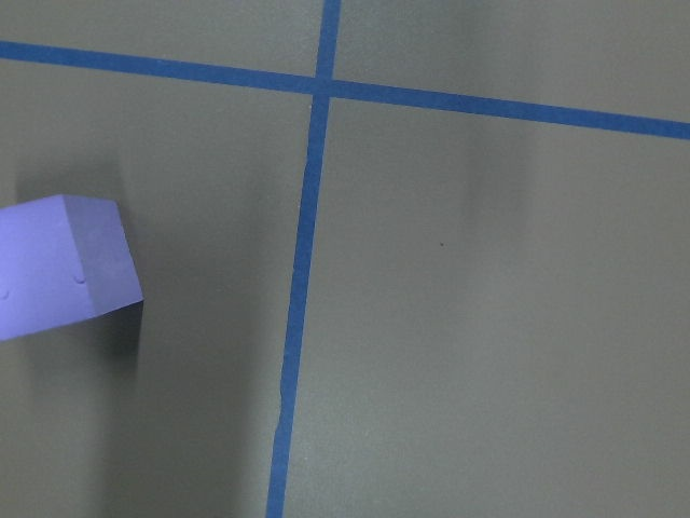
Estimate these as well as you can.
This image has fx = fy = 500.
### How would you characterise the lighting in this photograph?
Dim, with soft shadows

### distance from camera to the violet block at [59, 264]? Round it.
Its depth is about 23 cm.

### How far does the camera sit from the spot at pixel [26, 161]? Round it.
Close to 29 cm.

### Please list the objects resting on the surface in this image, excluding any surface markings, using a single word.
Block

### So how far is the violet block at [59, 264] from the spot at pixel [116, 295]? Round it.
Around 4 cm.

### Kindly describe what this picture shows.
The picture shows a purple block at the left edge of a plain grey surface marked with two crossing blue lines.

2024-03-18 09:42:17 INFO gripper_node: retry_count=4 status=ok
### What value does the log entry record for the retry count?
The log entry records a retry count of 4.

